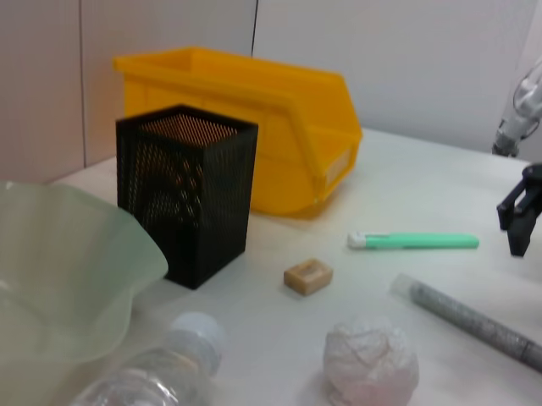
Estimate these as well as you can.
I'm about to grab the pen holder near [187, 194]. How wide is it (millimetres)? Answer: 99 millimetres
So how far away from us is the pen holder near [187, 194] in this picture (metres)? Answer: 0.339 metres
